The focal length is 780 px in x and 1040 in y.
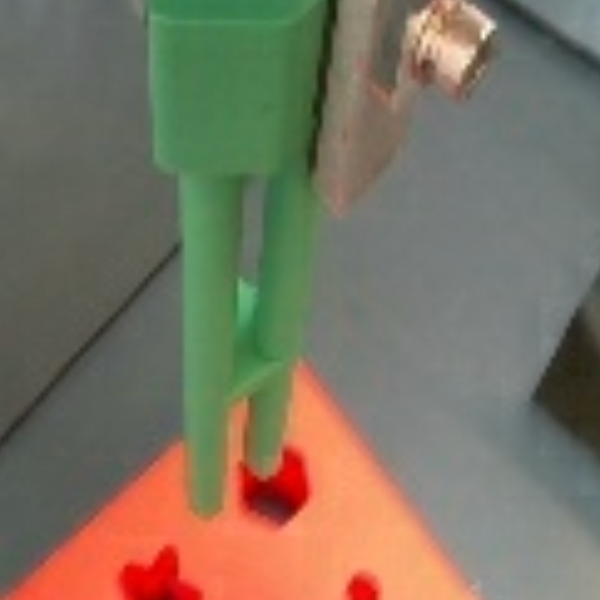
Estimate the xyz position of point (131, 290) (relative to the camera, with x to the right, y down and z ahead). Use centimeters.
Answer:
(-10.4, -0.5, 47.2)

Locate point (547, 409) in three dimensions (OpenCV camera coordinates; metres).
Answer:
(0.142, 0.046, 0.472)

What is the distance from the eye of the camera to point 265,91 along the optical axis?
12.1 centimetres

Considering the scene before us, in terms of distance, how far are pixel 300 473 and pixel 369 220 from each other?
172mm

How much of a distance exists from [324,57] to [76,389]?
0.357 m

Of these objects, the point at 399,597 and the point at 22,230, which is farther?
the point at 22,230

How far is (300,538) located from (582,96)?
361 mm

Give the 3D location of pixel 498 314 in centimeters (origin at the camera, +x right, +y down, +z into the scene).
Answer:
(12.1, 0.6, 50.1)

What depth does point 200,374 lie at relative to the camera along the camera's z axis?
18.8 centimetres

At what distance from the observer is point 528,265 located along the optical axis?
520 mm

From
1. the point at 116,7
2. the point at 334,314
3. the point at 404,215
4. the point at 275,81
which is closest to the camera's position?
the point at 275,81

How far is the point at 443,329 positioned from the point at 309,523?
0.156 metres

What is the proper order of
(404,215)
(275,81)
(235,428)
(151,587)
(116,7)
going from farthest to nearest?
(404,215) → (116,7) → (235,428) → (151,587) → (275,81)

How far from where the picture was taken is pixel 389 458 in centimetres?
45.1

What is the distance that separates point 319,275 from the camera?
50.0 cm

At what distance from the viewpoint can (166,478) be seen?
1.243 ft

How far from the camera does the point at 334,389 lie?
466 mm

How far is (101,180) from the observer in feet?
1.487

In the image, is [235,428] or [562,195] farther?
[562,195]

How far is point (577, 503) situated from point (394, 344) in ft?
0.389

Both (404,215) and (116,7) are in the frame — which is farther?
(404,215)

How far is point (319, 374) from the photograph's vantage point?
0.469 m

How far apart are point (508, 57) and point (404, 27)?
1.713ft
